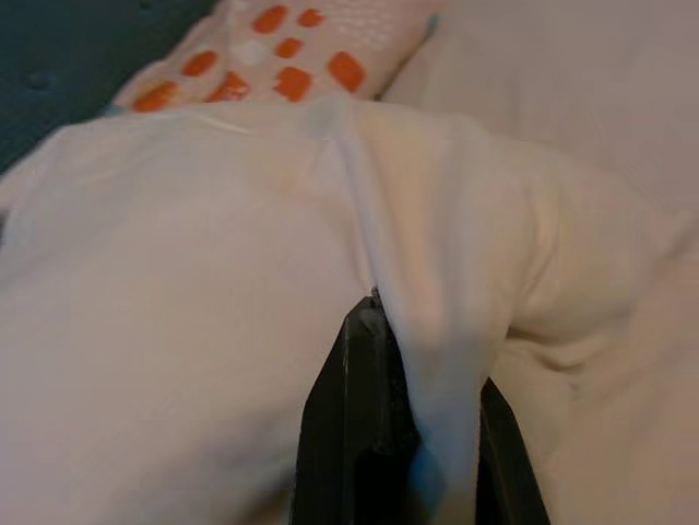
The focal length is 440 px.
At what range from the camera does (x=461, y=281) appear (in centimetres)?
8.6

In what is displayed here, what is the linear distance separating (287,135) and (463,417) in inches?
4.34

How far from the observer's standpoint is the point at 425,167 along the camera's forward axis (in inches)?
4.69

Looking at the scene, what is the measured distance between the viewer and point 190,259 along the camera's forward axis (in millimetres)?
117

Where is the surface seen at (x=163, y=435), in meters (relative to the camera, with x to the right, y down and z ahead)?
(-0.038, 0.036, 0.090)

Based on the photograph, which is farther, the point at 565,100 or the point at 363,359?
the point at 565,100

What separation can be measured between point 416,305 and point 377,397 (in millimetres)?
21

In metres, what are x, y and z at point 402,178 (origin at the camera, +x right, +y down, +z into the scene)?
(0.014, -0.021, 0.117)

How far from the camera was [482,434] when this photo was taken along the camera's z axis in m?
0.068

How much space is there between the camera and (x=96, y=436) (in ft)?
0.295

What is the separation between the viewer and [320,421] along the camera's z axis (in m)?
0.068

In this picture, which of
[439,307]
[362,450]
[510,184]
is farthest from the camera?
[510,184]

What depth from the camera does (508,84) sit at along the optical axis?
0.400m

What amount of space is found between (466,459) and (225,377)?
5.3 cm

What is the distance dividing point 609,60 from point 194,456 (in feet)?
1.494

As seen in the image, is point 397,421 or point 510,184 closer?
point 397,421

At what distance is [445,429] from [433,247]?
39 millimetres

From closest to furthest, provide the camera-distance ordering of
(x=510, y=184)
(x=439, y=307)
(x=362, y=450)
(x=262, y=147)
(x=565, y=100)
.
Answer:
1. (x=362, y=450)
2. (x=439, y=307)
3. (x=510, y=184)
4. (x=262, y=147)
5. (x=565, y=100)

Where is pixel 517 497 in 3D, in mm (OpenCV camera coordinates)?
(23, 33, 61)

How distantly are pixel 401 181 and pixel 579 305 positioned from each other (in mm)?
57

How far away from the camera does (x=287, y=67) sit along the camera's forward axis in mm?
613

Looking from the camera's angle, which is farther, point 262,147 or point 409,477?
point 262,147

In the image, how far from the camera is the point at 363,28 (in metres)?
0.643
